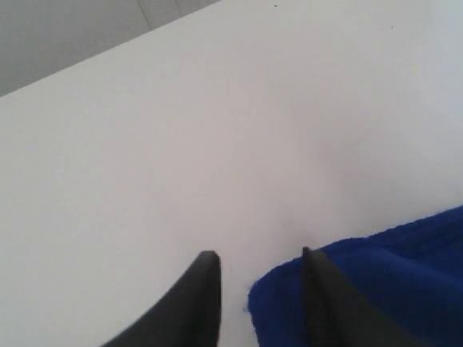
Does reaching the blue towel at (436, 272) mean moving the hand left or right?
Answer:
right
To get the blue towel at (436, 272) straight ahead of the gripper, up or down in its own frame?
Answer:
down
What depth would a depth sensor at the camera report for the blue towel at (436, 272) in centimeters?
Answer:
17.3
